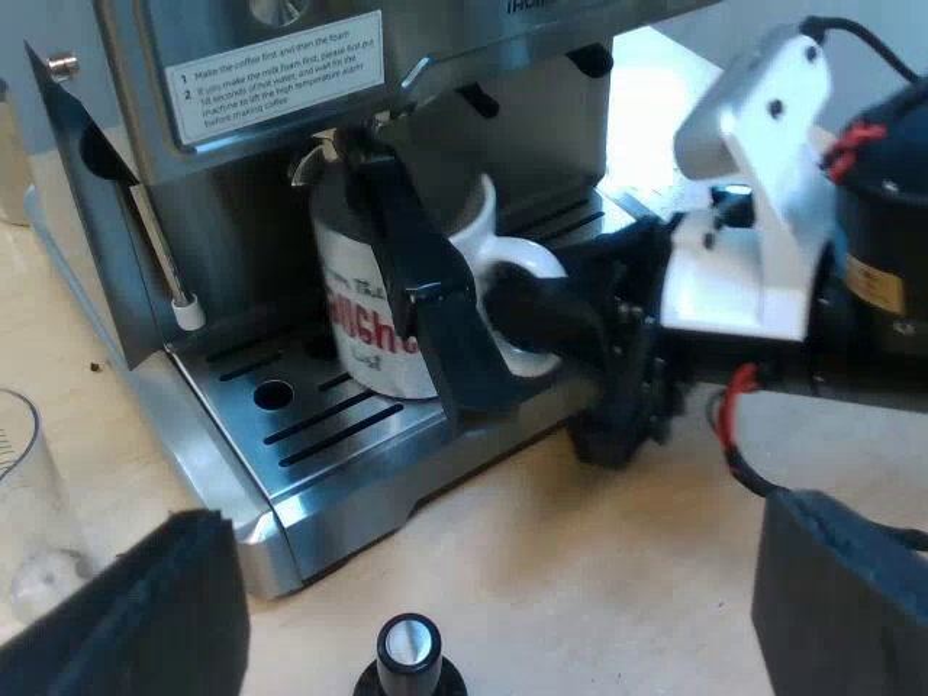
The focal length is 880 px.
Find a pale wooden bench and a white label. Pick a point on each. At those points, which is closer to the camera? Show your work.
Pale wooden bench: pixel (582, 551), depth ~ 44.4 cm
White label: pixel (276, 73), depth ~ 25.8 cm
Depths: 25.8 < 44.4
Closer to the camera: white label
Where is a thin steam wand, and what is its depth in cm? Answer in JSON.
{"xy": [155, 239], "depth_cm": 38.5}
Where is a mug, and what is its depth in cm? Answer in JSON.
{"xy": [363, 290], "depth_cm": 37.7}
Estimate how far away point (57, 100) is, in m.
0.344
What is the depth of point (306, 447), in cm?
40.9
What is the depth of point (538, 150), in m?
0.520
